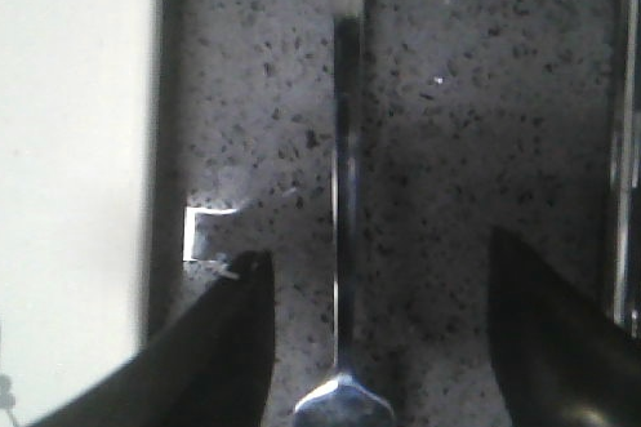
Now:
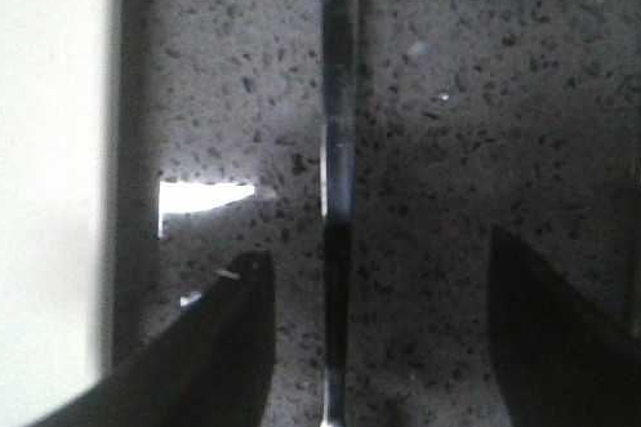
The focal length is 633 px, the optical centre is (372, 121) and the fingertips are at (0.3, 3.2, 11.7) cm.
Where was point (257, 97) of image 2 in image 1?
[276, 80]
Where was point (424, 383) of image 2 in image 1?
[422, 336]
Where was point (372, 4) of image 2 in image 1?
out of view
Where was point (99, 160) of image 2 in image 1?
[141, 133]
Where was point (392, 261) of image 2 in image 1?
[392, 225]
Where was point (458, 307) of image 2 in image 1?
[451, 267]
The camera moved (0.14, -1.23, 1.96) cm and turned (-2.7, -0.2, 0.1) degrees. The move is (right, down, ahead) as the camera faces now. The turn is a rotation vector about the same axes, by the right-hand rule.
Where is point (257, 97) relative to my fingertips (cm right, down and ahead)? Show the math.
In image 1: (276, 80)
Lens distortion: small
Without the rotation = (276, 80) rotated by (2.7, 0.2, -0.1) degrees = (278, 50)
Shift in y = 50 − 97 = -47 px
Pixels from centre = 50 − 121 = -71 px
Depth = (focal length × move down − pixels from centre × move ahead) / shift = (633 × (-1.23) − (-71) × 1.96) / (-47) = (-778.59 − (-139.16)) / (-47) = -639.43 / (-47) = 13.6 cm
Right of the camera = (x − centre x) × depth / focal length = (257 − 372) × 13.6 / 633 = -2.5 cm
Down from the camera = (y − centre y) × depth / focal length = (97 − 121) × 13.6 / 633 = -0.5 cm
From the fingertips = (right, down, depth) − fingertips = (-2.5, -0.5, 13.6) − (0.3, 3.2, 11.7) = (-2.8, -3.7, 1.9) cm
Is that point where the fingertips would close? no
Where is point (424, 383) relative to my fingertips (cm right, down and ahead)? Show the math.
In image 1: (422, 336)
Lens distortion: small
Without the rotation = (422, 336) rotated by (2.7, 0.2, -0.1) degrees = (424, 303)
Shift in y = 303 − 383 = -80 px
Pixels from centre = 303 − 121 = 182 px
Depth = (focal length × move down − pixels from centre × move ahead) / shift = (633 × (-1.23) − 182 × 1.96) / (-80) = (-778.59 − 356.72) / (-80) = -1135.31 / (-80) = 14.2 cm
Right of the camera = (x − centre x) × depth / focal length = (424 − 372) × 14.2 / 633 = 1.2 cm
Down from the camera = (y − centre y) × depth / focal length = (383 − 121) × 14.2 / 633 = 5.9 cm
From the fingertips = (right, down, depth) − fingertips = (1.2, 5.9, 14.2) − (0.3, 3.2, 11.7) = (0.9, 2.7, 2.5) cm
Is that point where the fingertips would close? no
